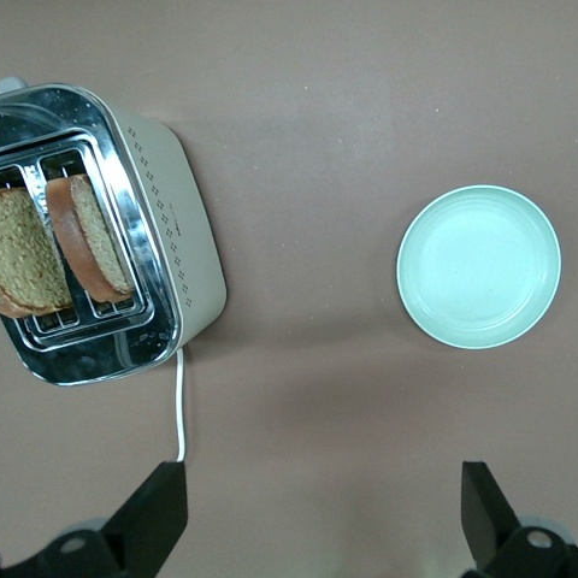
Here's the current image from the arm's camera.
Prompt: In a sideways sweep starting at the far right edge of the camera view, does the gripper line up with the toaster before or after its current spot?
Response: after

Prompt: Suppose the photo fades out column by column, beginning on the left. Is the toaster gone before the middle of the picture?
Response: yes

